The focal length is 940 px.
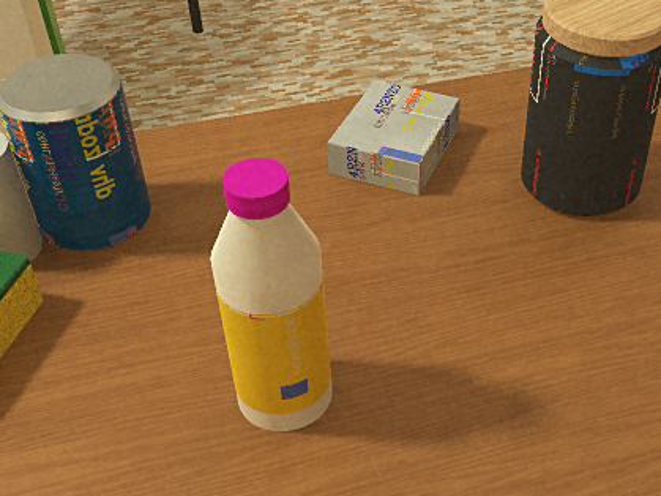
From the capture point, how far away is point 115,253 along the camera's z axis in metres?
0.643

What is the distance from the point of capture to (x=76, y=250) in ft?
2.102

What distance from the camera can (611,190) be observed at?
24.55 inches

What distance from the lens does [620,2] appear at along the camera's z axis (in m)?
0.580

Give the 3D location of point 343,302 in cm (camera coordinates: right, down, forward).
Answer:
(0.8, 3.4, 59.7)

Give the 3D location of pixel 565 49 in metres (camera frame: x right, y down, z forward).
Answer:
(0.145, -0.122, 0.571)

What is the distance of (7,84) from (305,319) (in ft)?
0.843

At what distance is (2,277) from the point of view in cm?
57.5

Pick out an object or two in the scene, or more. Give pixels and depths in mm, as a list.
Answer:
- can (74, 150): 588 mm
- bottle (272, 300): 458 mm
- box (393, 136): 677 mm

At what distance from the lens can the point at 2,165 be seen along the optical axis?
0.594 metres

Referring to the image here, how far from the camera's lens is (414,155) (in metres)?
0.659

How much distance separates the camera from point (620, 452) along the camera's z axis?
1.641ft
